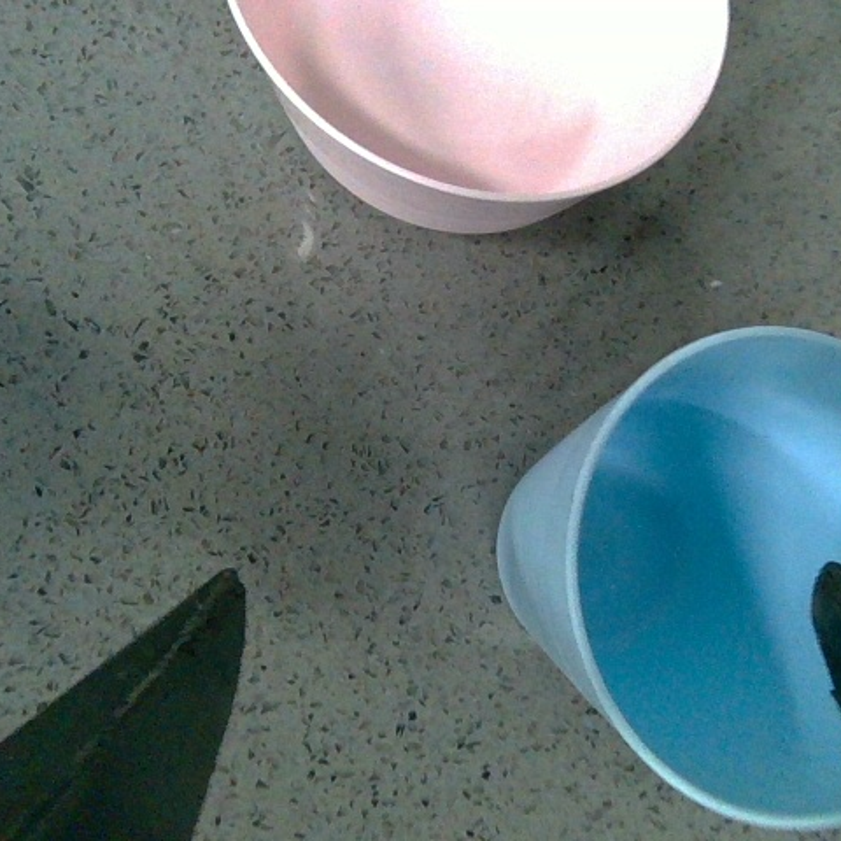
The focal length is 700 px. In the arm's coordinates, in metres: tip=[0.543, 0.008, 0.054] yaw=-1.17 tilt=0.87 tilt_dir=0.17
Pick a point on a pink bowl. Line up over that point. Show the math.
Pink bowl: pixel (466, 114)
Where the gripper would land: (415, 612)
Error right in the image: about 0.006 m
Error up in the image: about 0.137 m
Image right, in the arm's axes = (cos(yaw), sin(yaw)) = (cos(-1.17), sin(-1.17)) = (0.390, -0.921)
Image up, in the arm's axes = (-sin(yaw), cos(yaw)) = (0.921, 0.390)
Move = error right * image right + error up * image up = 0.006 * (0.390, -0.921) + 0.137 * (0.921, 0.390) = (0.129, 0.048) m
Target = tip + move = (0.543, 0.008) + (0.129, 0.048) = (0.672, 0.056) m
Distance to move = sqrt(0.129^2 + 0.048^2) = 0.138 m
Lined up before moving (within 0.02 m)? 0.138 >= 0.02, so no
